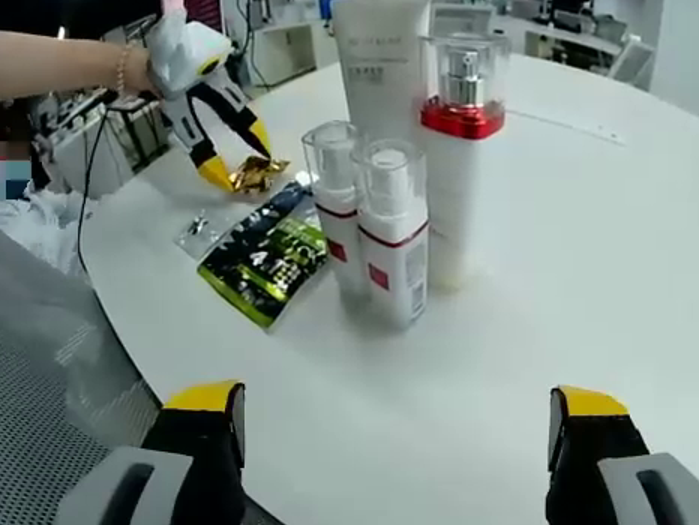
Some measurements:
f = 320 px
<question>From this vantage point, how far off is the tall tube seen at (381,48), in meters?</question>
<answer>I'd say 0.14 m.</answer>
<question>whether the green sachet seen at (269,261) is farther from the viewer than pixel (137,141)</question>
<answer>no</answer>
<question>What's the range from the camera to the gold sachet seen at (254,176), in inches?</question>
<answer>Estimated at 13 in.</answer>
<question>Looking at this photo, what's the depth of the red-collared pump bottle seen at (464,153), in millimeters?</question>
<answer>Close to 139 mm.</answer>
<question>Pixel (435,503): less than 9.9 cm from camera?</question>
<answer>no</answer>
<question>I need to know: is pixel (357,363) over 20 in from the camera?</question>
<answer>no</answer>
